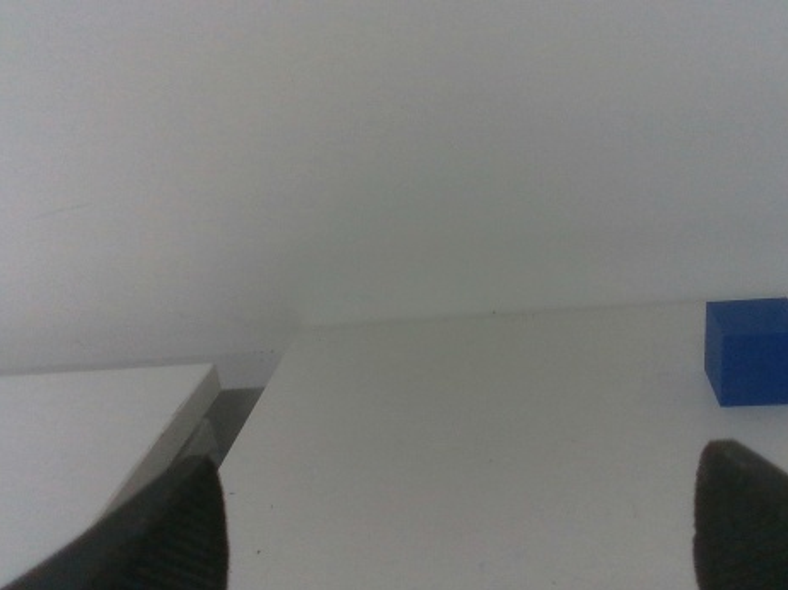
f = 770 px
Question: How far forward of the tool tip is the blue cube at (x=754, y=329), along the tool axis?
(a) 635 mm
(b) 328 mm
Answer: b

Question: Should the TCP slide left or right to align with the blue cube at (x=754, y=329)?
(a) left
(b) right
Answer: b

